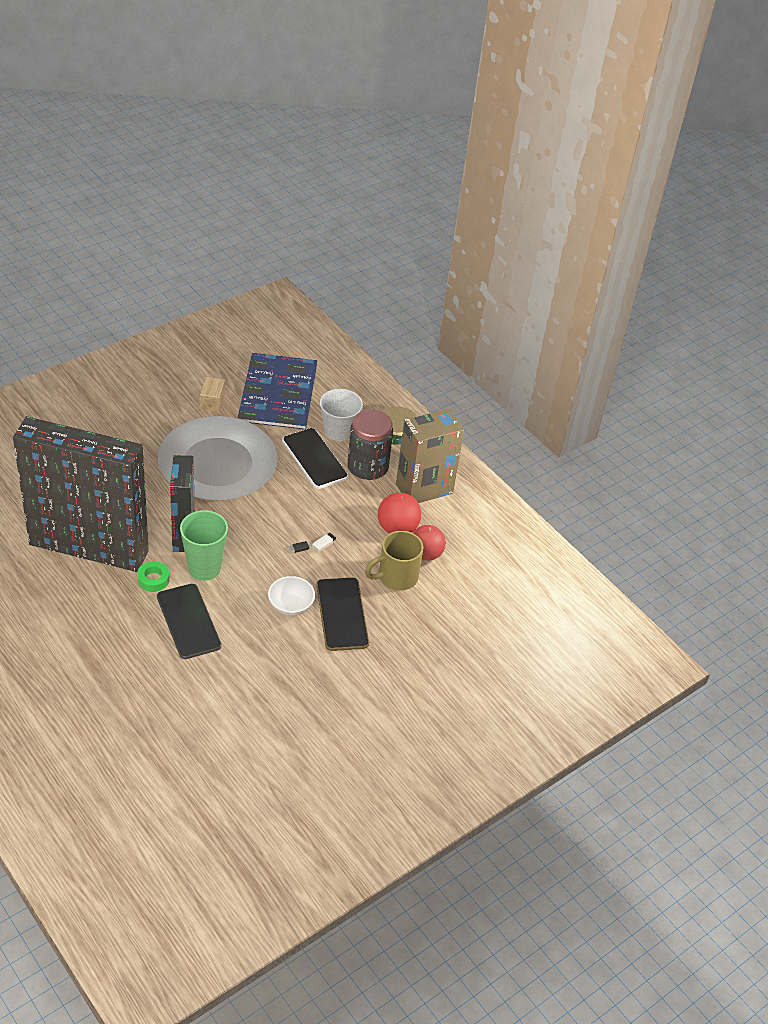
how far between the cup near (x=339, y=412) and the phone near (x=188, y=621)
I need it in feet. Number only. 2.0
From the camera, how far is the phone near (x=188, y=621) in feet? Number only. 8.1
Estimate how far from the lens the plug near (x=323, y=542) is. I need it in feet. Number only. 8.6
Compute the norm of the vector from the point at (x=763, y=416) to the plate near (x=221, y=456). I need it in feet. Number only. 6.3
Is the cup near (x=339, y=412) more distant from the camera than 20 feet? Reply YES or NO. NO.
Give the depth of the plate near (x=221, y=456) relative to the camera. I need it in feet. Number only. 9.1
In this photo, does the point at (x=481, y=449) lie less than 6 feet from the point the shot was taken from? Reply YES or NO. NO.
